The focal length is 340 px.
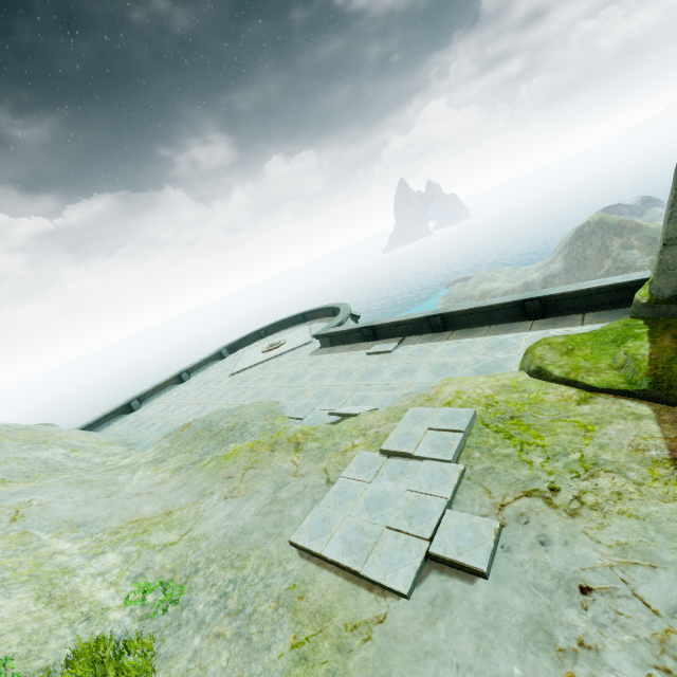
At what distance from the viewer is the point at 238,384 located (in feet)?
62.4

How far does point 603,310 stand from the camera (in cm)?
1088

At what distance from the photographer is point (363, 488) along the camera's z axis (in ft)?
21.3

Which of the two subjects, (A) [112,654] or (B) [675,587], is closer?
(B) [675,587]

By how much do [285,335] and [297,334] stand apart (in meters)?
1.85

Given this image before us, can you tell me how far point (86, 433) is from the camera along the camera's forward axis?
1636 centimetres

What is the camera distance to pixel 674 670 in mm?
3021

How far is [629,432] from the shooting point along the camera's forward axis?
5.48m

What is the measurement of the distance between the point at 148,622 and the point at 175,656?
101 cm

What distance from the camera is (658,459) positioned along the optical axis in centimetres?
487

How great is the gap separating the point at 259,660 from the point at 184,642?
1.41m

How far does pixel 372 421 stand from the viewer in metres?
8.78

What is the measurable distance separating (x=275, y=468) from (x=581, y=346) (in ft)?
26.2

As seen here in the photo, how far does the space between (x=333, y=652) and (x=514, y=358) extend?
28.8 ft

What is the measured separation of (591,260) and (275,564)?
156 ft

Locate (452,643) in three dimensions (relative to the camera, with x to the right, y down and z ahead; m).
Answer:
(1.29, 3.45, 3.83)

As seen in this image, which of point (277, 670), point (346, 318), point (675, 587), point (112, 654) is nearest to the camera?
point (675, 587)

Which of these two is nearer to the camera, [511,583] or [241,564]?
[511,583]

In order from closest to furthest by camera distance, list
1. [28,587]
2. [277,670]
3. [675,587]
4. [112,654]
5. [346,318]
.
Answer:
[675,587]
[277,670]
[112,654]
[28,587]
[346,318]

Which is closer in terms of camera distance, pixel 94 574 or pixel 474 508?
pixel 474 508

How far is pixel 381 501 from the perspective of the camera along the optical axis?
5973mm

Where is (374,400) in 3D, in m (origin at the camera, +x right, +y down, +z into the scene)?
(1.17, 1.98, 10.83)

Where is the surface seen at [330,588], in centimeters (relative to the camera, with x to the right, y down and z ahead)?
(-12, 366, 495)
